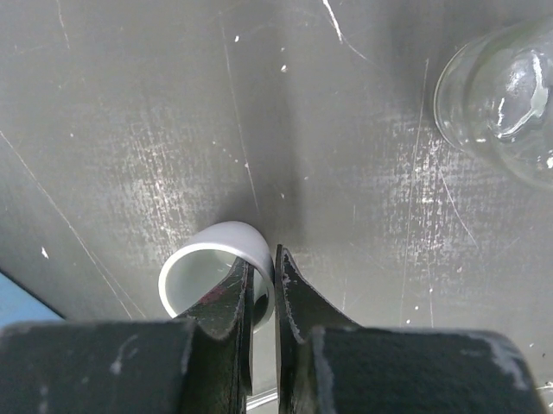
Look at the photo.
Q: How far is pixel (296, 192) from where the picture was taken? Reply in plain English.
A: From where the picture was taken, pixel (296, 192) is about 0.150 m away.
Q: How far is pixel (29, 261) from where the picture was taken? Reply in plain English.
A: From where the picture was taken, pixel (29, 261) is about 0.182 m away.
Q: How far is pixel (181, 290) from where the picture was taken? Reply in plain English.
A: From where the picture was taken, pixel (181, 290) is about 0.141 m away.
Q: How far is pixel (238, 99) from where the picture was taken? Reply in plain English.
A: From where the picture was taken, pixel (238, 99) is about 0.138 m away.
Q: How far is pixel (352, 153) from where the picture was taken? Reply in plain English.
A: From where the picture was taken, pixel (352, 153) is about 0.141 m away.
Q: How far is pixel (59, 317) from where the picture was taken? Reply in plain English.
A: From where the picture was taken, pixel (59, 317) is about 0.192 m away.
